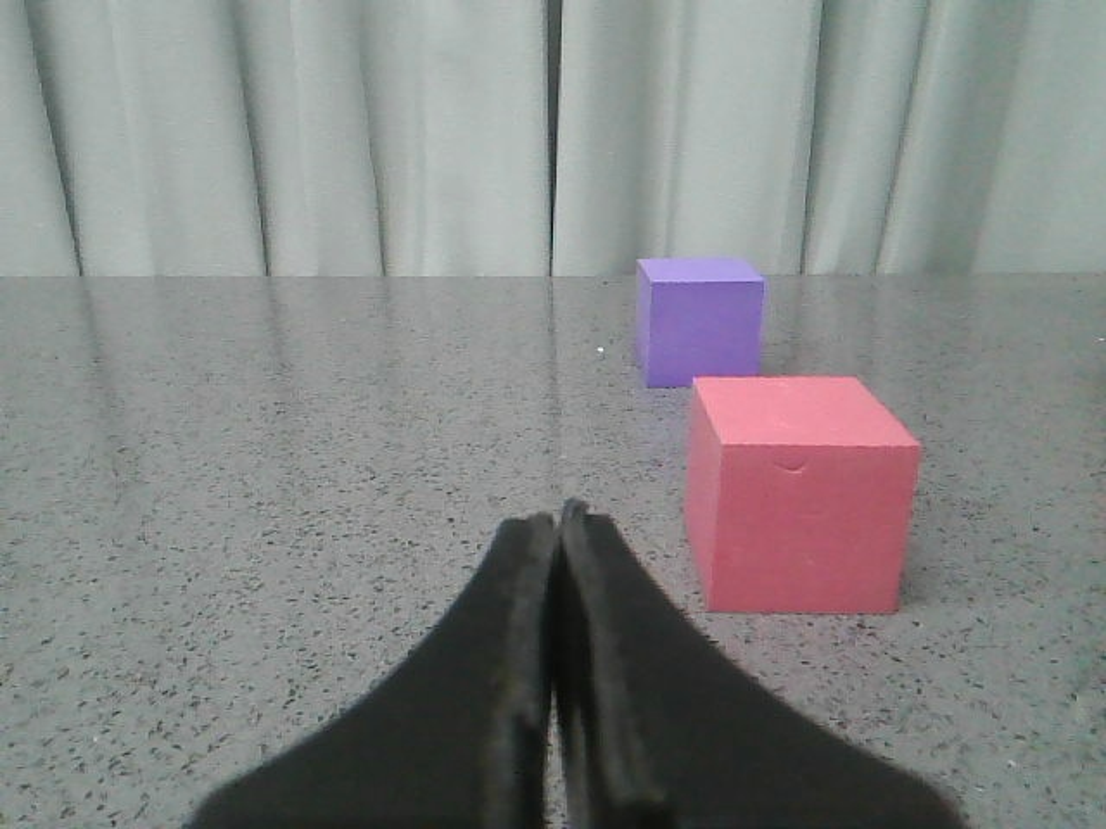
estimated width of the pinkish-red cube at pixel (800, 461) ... 7.6 cm
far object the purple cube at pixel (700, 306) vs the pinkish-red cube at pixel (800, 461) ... the purple cube
